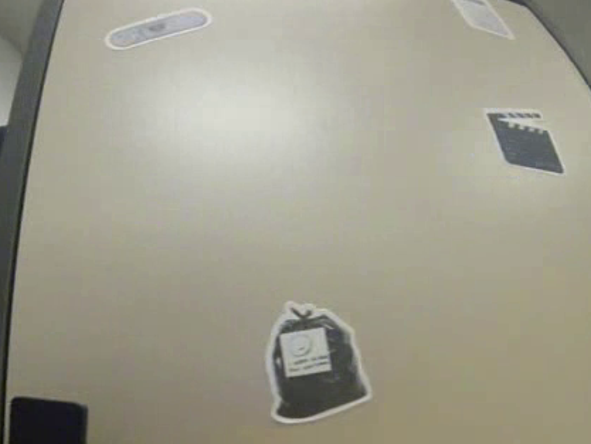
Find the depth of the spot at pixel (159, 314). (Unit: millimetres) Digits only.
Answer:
172
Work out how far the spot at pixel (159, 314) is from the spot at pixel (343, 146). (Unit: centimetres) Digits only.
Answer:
12.0
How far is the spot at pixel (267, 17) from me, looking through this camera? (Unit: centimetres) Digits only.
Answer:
24.9
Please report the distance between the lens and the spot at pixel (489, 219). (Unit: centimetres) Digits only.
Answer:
20.6
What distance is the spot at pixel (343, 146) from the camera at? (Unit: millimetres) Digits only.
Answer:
212
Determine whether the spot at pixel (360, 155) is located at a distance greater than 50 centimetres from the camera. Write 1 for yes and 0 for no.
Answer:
0
